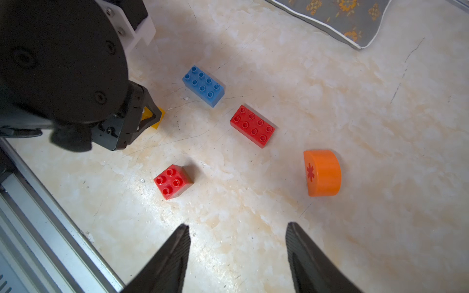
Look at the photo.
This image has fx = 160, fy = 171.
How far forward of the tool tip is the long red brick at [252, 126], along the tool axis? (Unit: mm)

177 mm

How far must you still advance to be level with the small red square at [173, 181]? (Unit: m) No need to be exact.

0.11 m

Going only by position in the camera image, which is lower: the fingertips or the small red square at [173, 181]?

the fingertips

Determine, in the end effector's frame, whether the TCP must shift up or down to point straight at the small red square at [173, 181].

down

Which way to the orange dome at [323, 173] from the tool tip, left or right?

right

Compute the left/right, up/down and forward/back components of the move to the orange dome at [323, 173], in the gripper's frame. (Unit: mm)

right: 116 mm / down: 44 mm / forward: 120 mm

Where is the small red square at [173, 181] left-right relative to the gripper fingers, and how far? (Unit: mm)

left: 84 mm

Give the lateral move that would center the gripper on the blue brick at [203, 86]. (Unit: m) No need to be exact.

left: 0.06 m

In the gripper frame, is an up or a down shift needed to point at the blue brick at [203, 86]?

up

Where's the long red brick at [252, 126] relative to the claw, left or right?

right

